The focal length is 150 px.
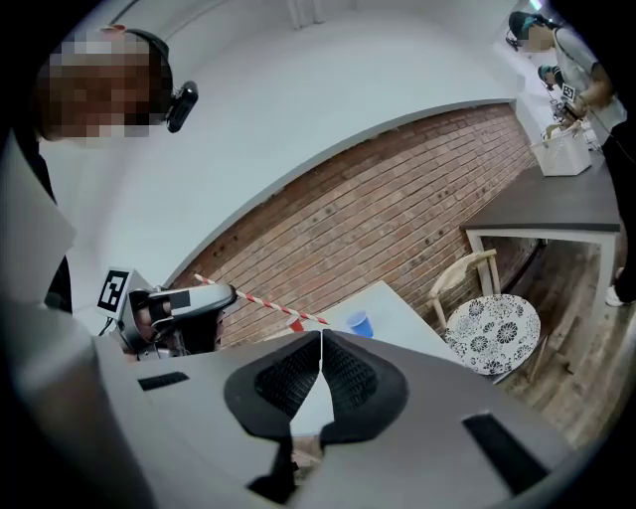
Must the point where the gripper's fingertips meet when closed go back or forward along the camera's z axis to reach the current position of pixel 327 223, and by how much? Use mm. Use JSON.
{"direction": "forward", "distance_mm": 683}

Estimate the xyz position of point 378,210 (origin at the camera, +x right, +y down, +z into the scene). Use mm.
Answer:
(305, -247, 762)

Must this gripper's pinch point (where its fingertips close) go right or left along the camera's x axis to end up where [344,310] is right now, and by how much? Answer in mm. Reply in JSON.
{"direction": "right", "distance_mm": 120}

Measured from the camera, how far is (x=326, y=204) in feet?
2.555

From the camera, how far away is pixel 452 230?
2.418 ft

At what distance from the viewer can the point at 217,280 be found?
2.896ft

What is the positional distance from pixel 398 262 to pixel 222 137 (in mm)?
1248

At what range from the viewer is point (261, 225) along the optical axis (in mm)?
818

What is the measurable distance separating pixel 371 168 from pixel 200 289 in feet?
2.932

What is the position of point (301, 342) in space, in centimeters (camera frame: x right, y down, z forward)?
(-1.2, 5.3, 8.4)

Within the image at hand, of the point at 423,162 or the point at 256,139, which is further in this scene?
the point at 423,162

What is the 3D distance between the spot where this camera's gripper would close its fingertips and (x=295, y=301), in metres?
0.788

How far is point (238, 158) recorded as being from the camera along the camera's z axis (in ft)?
2.120

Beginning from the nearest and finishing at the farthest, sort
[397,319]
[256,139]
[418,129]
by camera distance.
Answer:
1. [397,319]
2. [256,139]
3. [418,129]

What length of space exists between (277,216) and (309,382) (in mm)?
816

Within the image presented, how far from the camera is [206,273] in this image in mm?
885

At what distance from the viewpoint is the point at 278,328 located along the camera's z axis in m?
0.880

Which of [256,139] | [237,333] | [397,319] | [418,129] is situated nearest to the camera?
[397,319]

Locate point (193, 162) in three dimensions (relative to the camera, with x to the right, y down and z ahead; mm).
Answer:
(-785, -573, 661)

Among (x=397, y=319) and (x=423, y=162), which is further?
(x=423, y=162)

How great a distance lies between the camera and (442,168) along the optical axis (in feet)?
2.293

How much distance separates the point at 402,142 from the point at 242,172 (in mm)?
919

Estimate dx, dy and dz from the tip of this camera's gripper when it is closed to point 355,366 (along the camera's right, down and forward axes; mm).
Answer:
(25, 5, -39)

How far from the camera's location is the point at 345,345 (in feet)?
0.266

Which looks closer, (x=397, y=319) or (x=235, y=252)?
(x=397, y=319)

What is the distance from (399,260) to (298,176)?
73.6 centimetres

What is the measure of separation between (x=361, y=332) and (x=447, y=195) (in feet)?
3.062
